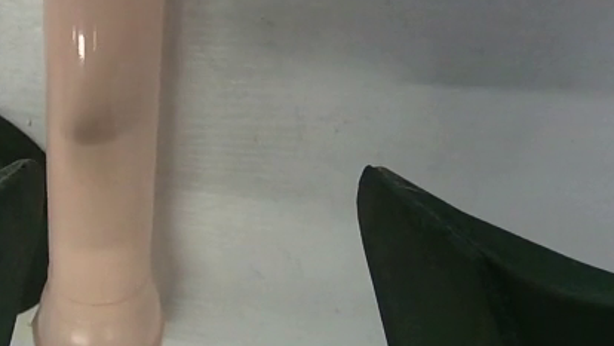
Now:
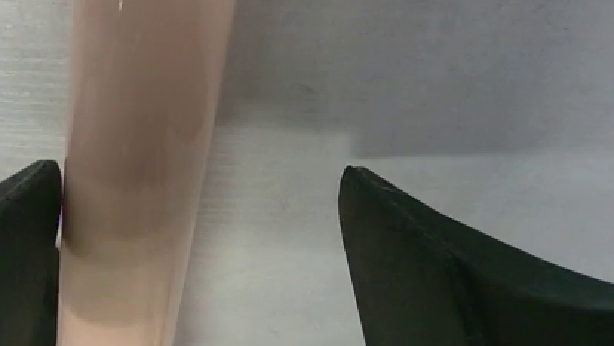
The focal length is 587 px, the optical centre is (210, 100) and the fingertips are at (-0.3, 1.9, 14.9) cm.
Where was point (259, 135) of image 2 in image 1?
[229, 65]
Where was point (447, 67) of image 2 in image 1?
[385, 1]
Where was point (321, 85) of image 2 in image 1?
[277, 18]
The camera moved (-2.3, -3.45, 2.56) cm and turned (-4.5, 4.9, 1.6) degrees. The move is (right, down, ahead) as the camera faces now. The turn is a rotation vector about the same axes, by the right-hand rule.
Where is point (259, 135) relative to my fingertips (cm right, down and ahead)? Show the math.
Match in image 1: (229, 65)
Lens distortion: small
With the camera's turn undone = (229, 65) rotated by (4.5, -4.9, -1.6) degrees = (177, 19)
Disparity in y = 19 − 135 = -116 px
Pixels from centre = 19 − 100 = -81 px
Depth = (focal length × move down − pixels from centre × move ahead) ÷ disparity = (587 × (-3.45) − (-81) × 2.56) ÷ (-116) = (-2025.15 − (-207.36)) ÷ (-116) = -1817.79 ÷ (-116) = 15.7 cm
Right of the camera = (x − centre x) × depth ÷ focal length = (259 − 210) × 15.7 ÷ 587 = 1.3 cm
Down from the camera = (y − centre y) × depth ÷ focal length = (135 − 100) × 15.7 ÷ 587 = 0.9 cm
From the fingertips = (right, down, depth) − fingertips = (1.3, 0.9, 15.7) − (-0.3, 1.9, 14.9) = (1.6, -1.0, 0.8) cm
If I closed now, would that point be between the fingertips? maybe
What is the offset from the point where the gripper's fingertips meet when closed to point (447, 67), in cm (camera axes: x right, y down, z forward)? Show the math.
Match in image 1: (385, 1)
Lens distortion: small
With the camera's turn undone = (385, 1) rotated by (4.5, -4.9, -1.6) degrees = (331, -49)
Disparity in x = 331 − 447 = -116 px
Pixels from centre = 331 − 210 = 121 px
Depth = (focal length × move right − pixels from centre × move ahead) ÷ disparity = (587 × (-2.3) − 121 × 2.56) ÷ (-116) = (-1350.1 − 309.76) ÷ (-116) = -1659.86 ÷ (-116) = 14.3 cm
Right of the camera = (x − centre x) × depth ÷ focal length = (447 − 210) × 14.3 ÷ 587 = 5.8 cm
Down from the camera = (y − centre y) × depth ÷ focal length = (67 − 100) × 14.3 ÷ 587 = -0.8 cm
From the fingertips = (right, down, depth) − fingertips = (5.8, -0.8, 14.3) − (-0.3, 1.9, 14.9) = (6.1, -2.7, -0.6) cm
If I closed now, would that point be between the fingertips? no
